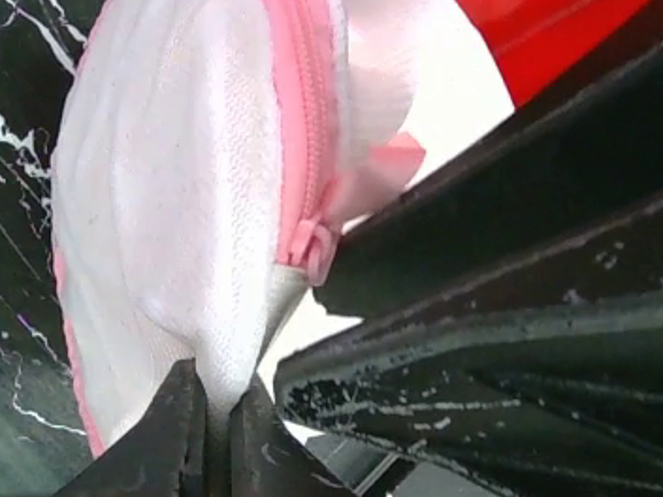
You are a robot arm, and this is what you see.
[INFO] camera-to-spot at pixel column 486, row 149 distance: 4.4 inches.
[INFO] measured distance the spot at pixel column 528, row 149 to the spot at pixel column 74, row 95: 3.8 inches.
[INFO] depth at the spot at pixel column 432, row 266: 5.0 inches.
